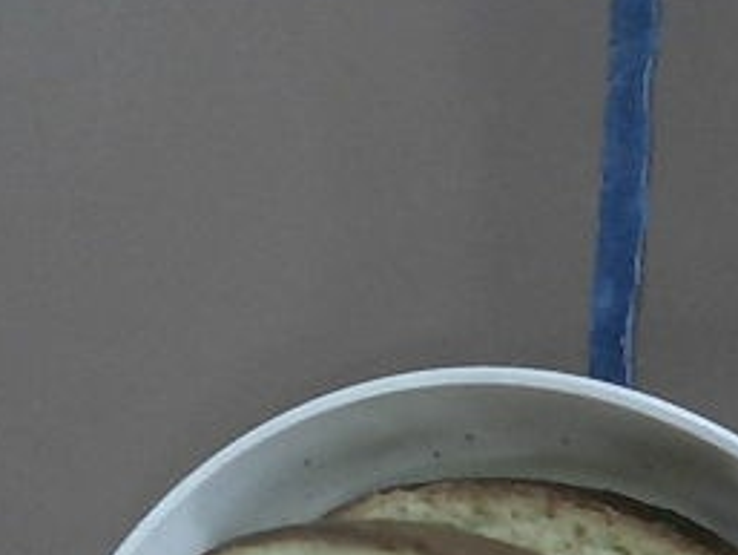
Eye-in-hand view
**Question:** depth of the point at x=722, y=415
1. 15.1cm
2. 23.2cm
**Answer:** 2

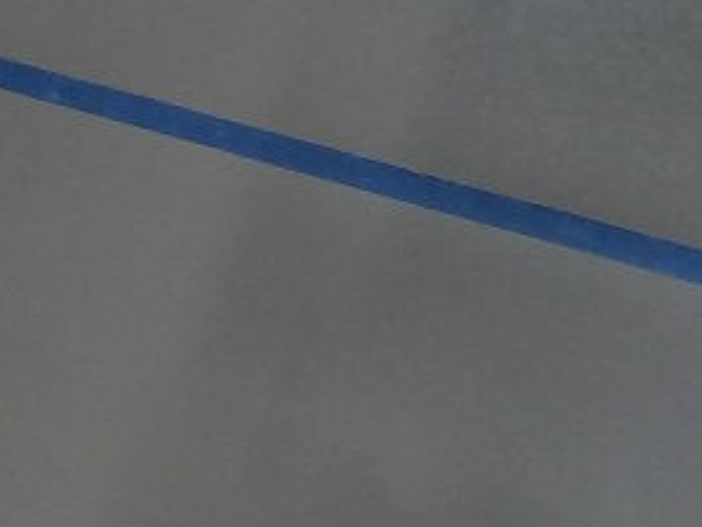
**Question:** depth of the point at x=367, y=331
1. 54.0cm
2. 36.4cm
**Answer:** 2

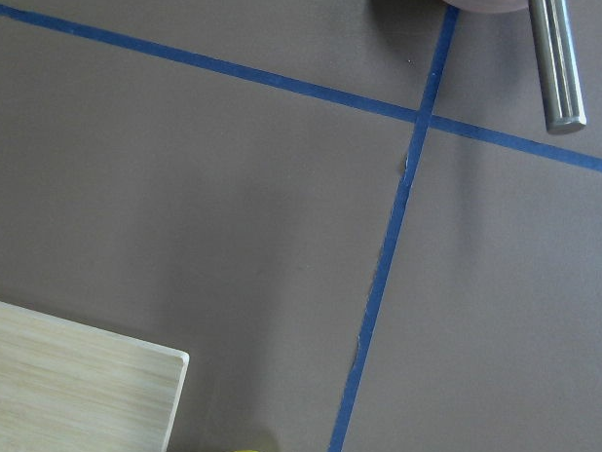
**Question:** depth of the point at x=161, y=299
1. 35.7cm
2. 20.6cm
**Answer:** 1

